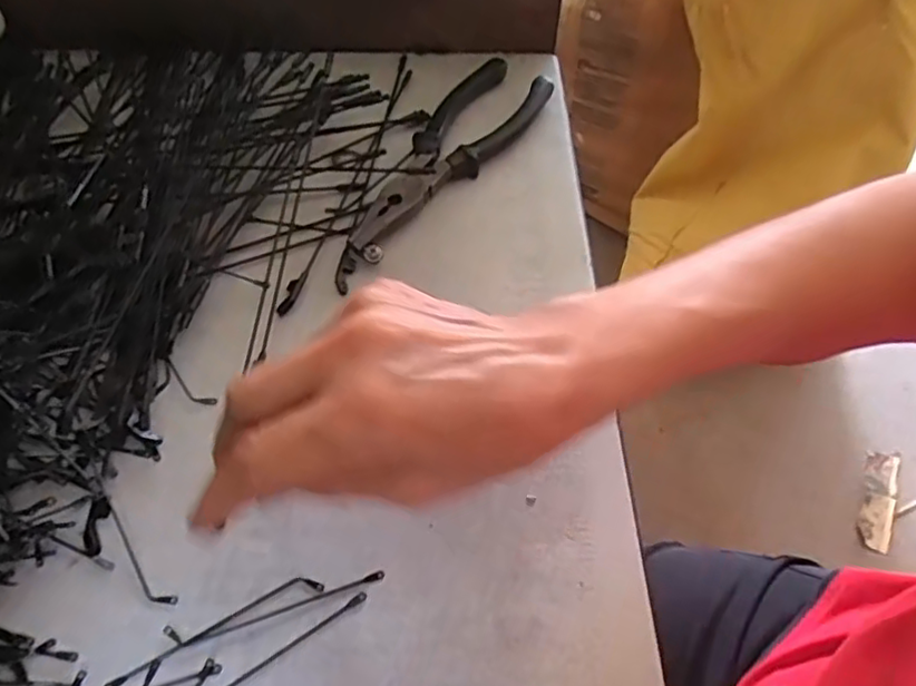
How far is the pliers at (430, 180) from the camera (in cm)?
40.6
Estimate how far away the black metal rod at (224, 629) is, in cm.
27.8
